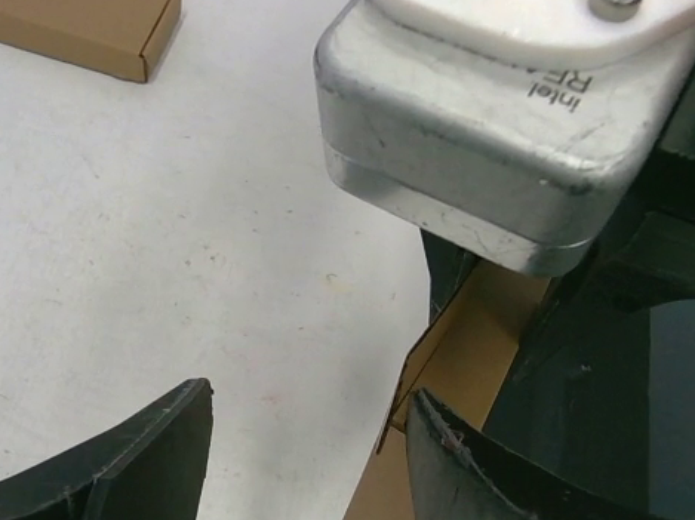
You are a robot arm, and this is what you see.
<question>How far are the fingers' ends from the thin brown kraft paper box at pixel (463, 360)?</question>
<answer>0.060 meters</answer>
